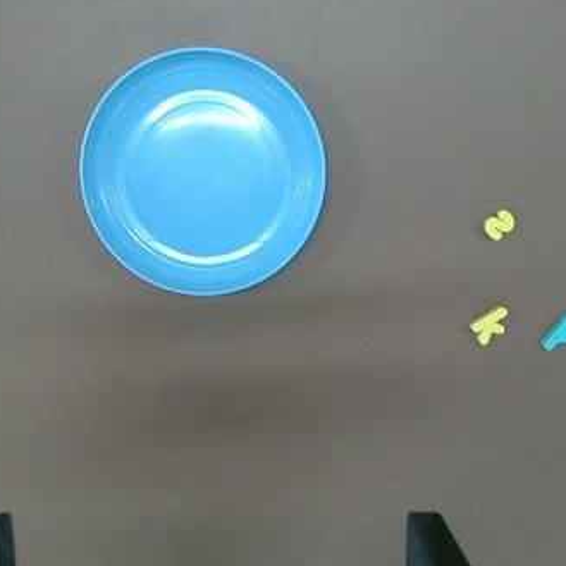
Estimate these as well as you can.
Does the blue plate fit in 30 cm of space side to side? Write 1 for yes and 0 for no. 1
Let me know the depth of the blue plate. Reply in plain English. The camera is separated from the blue plate by 55.4 cm.
